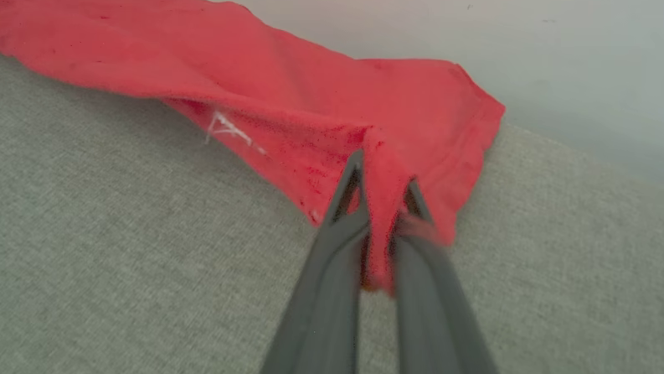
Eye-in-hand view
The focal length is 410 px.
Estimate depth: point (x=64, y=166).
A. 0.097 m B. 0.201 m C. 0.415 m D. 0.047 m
B
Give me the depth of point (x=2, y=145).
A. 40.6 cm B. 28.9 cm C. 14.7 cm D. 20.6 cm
D
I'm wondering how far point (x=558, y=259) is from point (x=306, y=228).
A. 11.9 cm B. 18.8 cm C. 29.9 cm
A
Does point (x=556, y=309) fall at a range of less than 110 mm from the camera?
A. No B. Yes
A
